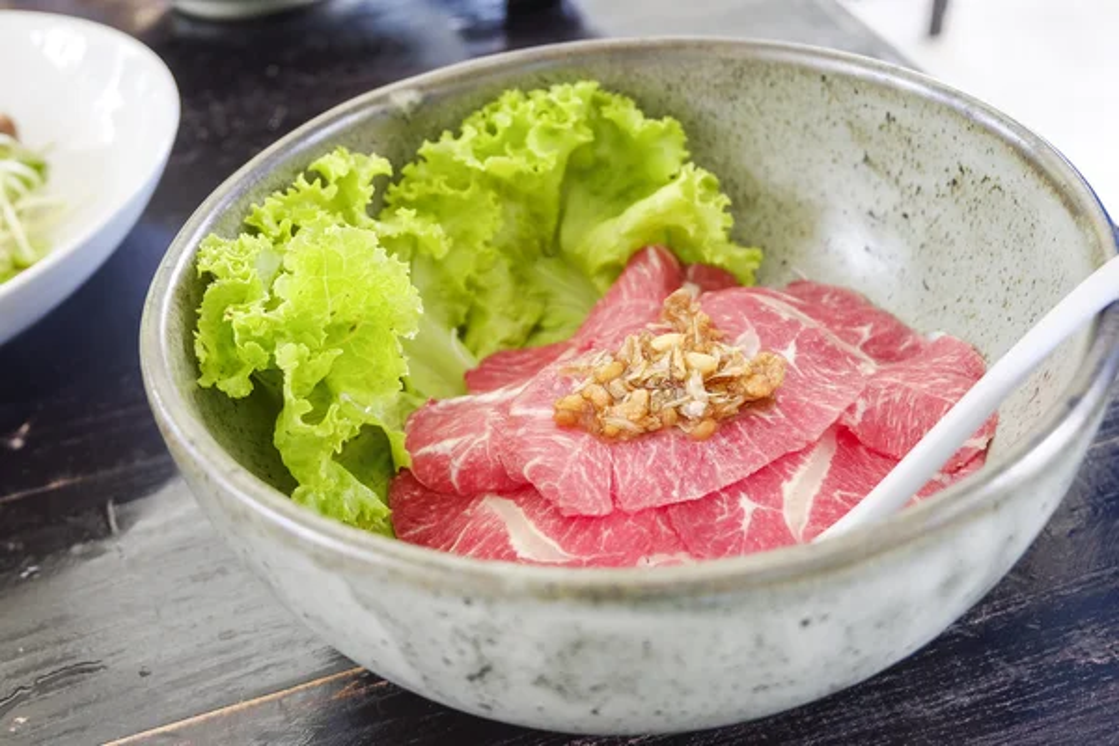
Input: What depth would a depth sensor at the camera report for the curly lettuce located at (441,273)? No need to be exact.
Output: Approximately 36 cm.
